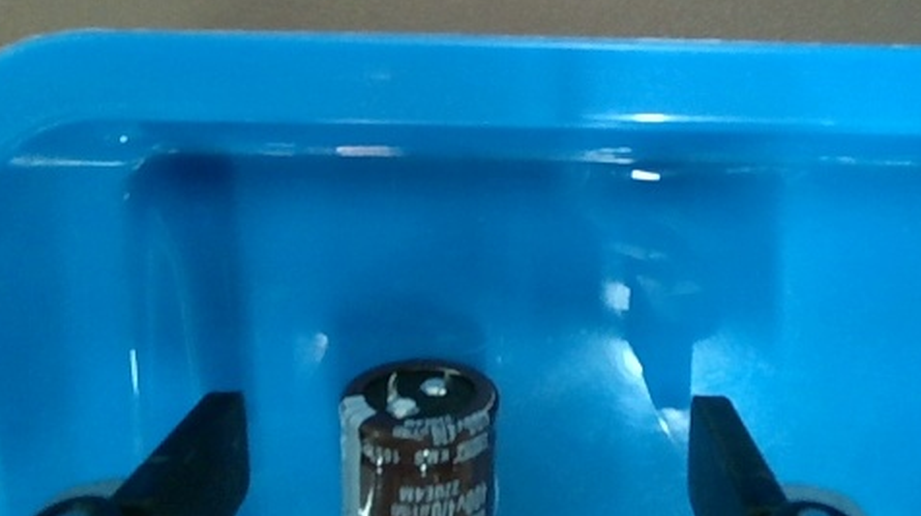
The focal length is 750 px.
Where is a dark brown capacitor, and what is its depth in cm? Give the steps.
Location: (420, 487)
Edge pixels: (345, 485), (494, 485)
Span in the image = 494 - 345 = 149 px
Actual span ~ 2.8 cm
Depth = focal length * actual span / span in the image = 750 * 2.8 / 149 = 14.1 cm
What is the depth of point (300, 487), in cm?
16.3
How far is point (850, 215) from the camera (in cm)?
15.3
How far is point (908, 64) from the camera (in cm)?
11.7
